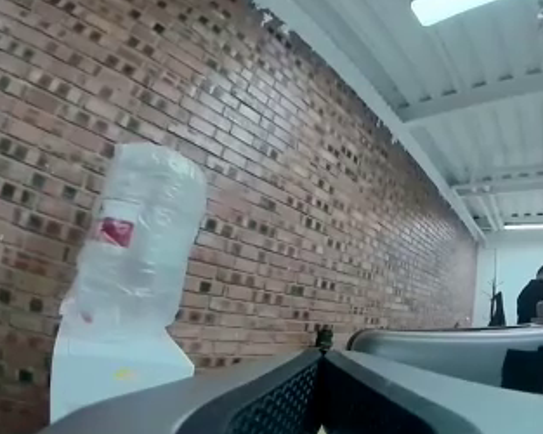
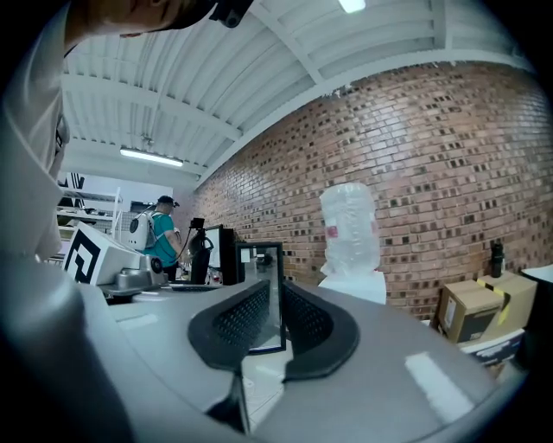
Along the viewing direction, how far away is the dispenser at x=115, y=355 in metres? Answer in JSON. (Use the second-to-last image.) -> {"estimate_m": 0.45}
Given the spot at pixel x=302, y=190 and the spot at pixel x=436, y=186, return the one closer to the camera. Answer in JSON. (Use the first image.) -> {"estimate": "spot at pixel x=302, y=190"}
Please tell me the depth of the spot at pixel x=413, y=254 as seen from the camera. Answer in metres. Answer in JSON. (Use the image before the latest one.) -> {"estimate_m": 2.10}
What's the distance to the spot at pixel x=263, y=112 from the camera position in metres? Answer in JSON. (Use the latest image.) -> {"estimate_m": 1.55}
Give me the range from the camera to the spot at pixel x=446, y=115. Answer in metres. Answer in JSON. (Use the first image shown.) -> {"estimate_m": 1.88}
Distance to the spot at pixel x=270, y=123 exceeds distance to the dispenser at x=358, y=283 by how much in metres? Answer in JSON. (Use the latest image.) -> {"estimate_m": 0.97}
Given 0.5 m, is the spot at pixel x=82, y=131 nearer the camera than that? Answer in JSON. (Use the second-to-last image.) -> {"estimate": false}
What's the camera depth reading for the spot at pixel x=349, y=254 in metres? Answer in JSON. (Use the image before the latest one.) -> {"estimate_m": 1.53}
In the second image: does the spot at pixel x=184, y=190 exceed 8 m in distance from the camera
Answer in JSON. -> {"estimate": false}
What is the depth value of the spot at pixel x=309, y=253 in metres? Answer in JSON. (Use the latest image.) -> {"estimate_m": 1.02}
